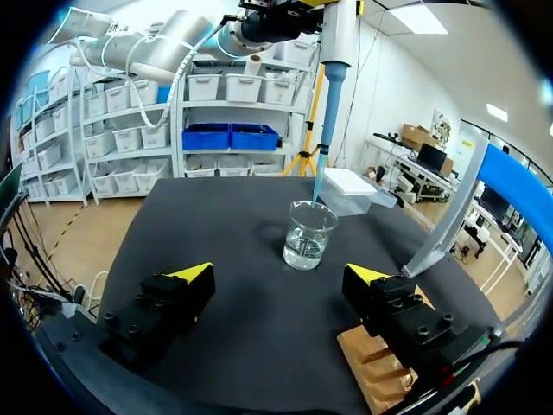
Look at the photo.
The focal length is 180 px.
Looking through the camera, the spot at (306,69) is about 1.29 metres away.
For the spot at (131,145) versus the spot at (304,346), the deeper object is the spot at (131,145).
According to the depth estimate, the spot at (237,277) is 0.22 metres from the camera.
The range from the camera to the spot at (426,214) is 2.21 metres.
